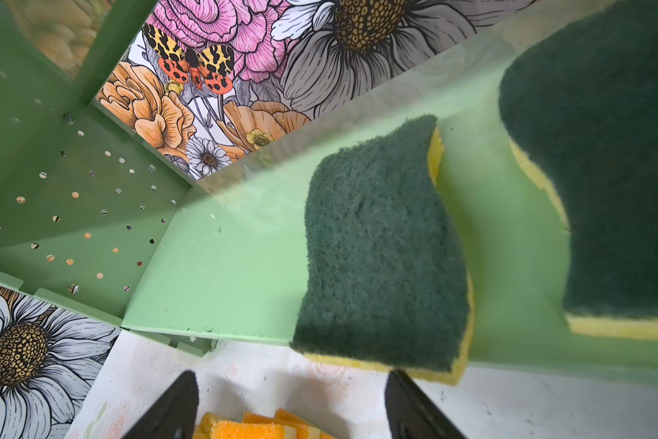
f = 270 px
**From the dark-green-topped sponge at (387, 305), is the dark sponge at (590, 89) down or up in the frame?
[1] down [2] up**
2

**The dark-green-topped sponge at (387, 305): which way does the dark sponge at (590, 89) have to move to get there, right or left?
[1] right [2] left**
2

**Is a gripper opening of 3 centimetres wide enough to fit around the dark-green-topped sponge at (387, 305)?
[1] No [2] Yes**
1

